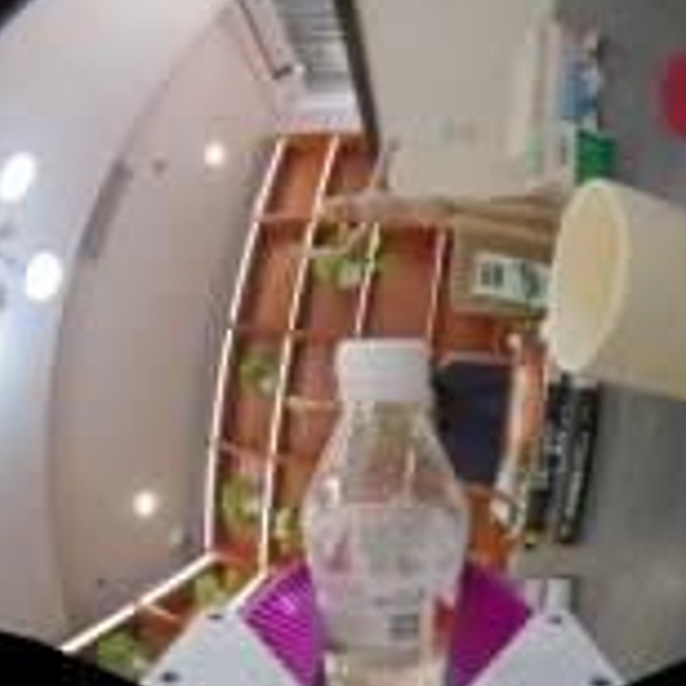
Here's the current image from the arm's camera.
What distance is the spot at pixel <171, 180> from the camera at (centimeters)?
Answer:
About 198.2 cm
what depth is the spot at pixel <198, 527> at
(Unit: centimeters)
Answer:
About 250.3 cm
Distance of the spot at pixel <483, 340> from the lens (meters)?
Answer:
About 2.353 m
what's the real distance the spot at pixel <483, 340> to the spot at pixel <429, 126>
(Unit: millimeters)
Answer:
About 1651 mm
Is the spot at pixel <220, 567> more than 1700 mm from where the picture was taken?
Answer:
Yes
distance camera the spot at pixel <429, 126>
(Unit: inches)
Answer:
About 37.7 in
